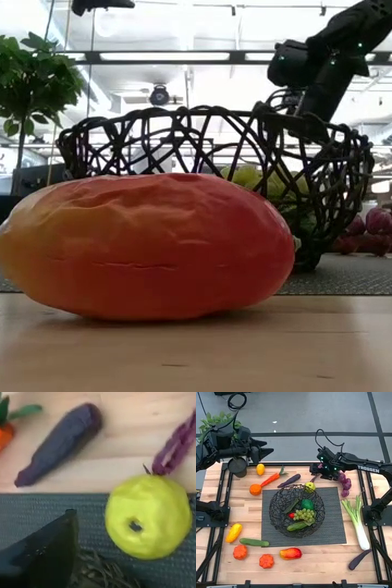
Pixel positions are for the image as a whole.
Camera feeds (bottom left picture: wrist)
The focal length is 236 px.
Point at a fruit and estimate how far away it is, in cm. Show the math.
Pixel: (148, 517)
Edge pixels: (117, 546), (179, 484)
Size in pixels = sqrt((179 - 117)^2 + (546 - 484)^2) = 88 px
Physical size ≈ 7.6 cm
Distance = focal length * physical size / size in pixels = 236 * 7.6 / 88 = 20.4 cm
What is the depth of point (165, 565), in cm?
25.1
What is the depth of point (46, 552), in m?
0.069
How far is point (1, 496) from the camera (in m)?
0.367
